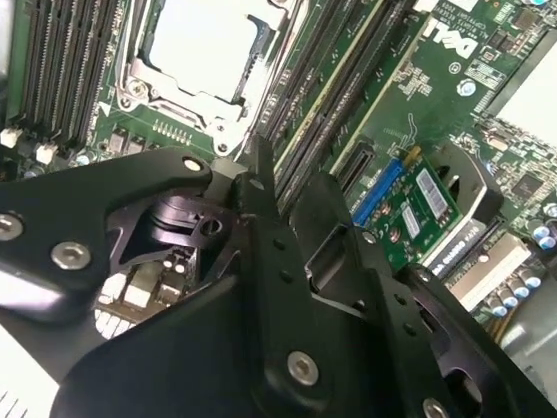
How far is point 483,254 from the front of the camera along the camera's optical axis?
228 mm

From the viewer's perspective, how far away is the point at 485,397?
0.298 ft

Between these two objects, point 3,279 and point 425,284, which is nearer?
point 3,279

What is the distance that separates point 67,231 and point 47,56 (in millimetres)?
169

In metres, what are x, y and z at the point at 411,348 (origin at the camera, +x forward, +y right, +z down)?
(0.080, 0.026, 0.028)

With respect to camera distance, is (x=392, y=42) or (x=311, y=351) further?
(x=392, y=42)

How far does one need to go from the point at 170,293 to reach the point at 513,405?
209 mm

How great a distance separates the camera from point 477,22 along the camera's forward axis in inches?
6.86

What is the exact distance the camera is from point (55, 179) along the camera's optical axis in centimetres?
7.9

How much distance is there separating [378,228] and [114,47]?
0.16 m

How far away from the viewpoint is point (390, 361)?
0.08 m

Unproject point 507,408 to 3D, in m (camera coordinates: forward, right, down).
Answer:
(0.083, 0.047, 0.041)

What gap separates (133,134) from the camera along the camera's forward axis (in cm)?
21.3

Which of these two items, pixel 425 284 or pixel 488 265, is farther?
pixel 488 265

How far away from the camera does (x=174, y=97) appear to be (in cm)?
19.5

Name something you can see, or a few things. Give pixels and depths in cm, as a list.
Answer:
- processor socket (198, 43): 18.0 cm

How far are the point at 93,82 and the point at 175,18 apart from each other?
59 millimetres

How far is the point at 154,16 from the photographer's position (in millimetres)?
175
